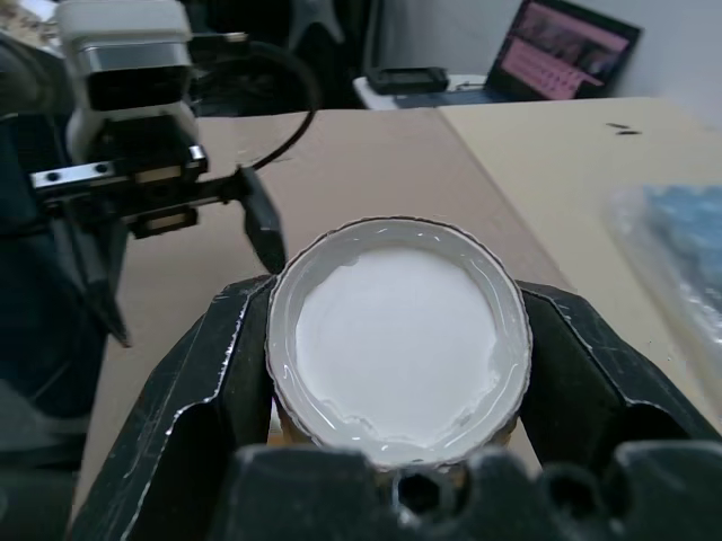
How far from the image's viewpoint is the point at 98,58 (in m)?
0.158

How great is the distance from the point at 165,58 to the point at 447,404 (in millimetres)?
164

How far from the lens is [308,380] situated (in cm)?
7.8

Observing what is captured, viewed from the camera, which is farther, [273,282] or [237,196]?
[237,196]

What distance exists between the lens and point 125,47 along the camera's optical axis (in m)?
0.162

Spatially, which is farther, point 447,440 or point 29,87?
point 29,87

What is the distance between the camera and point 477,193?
1.659 feet

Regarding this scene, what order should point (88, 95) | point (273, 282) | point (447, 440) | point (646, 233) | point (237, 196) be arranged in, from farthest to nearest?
point (646, 233)
point (237, 196)
point (88, 95)
point (273, 282)
point (447, 440)

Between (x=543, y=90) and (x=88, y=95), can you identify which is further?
(x=543, y=90)

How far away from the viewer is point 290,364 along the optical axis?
0.255 ft

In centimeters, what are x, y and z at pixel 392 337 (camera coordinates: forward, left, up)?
(8.3, -0.7, -1.3)

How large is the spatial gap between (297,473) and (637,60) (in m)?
0.930

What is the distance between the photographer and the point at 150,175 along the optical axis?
0.207 metres

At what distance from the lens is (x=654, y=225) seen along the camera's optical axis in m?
0.430

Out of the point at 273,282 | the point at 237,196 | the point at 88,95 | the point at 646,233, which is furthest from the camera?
the point at 646,233

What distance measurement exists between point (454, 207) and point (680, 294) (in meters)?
0.220

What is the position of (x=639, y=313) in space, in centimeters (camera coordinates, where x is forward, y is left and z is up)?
(37.8, -24.4, -3.9)

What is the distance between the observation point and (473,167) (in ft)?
1.788

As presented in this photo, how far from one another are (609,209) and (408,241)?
0.474m

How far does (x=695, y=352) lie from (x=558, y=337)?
0.357 meters

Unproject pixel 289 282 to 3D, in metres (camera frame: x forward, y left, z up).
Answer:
(0.085, 0.012, -0.003)

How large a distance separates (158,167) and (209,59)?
0.054 m

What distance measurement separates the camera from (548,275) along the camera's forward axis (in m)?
0.410
